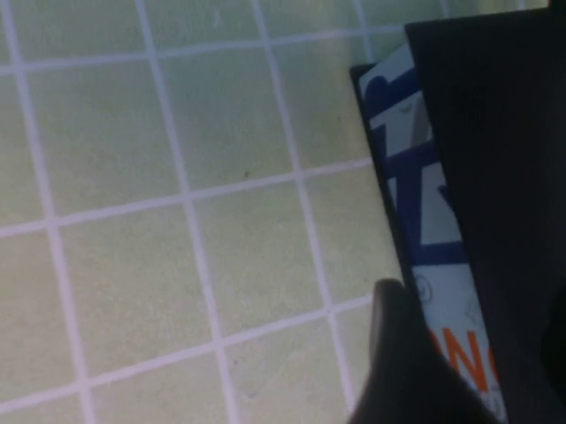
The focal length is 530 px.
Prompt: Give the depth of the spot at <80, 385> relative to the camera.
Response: Around 150 millimeters.

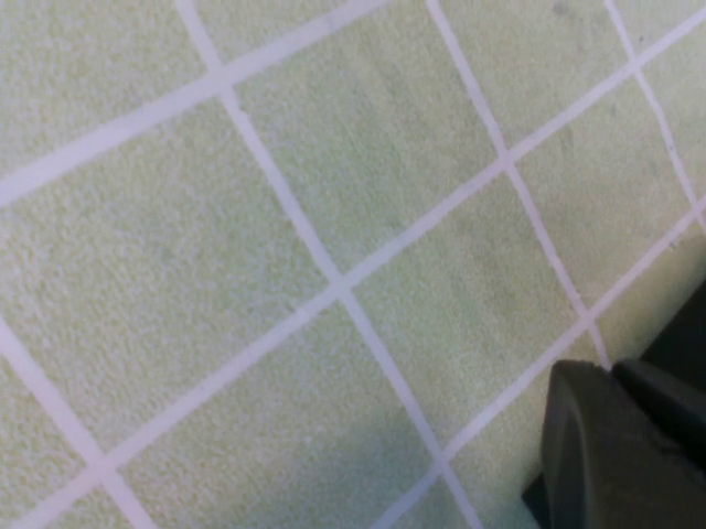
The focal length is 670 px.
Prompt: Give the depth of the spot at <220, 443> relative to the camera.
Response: Around 108 millimeters.

